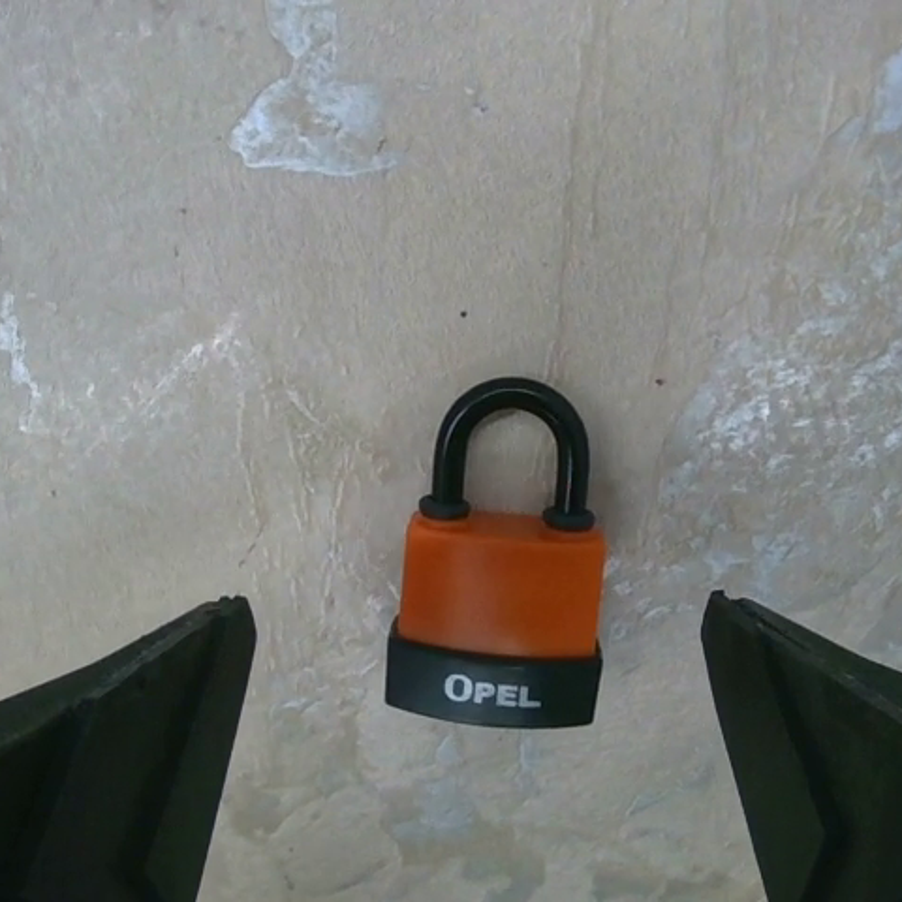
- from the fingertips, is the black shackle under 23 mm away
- No.
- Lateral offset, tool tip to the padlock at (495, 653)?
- I'd say 3 mm right.
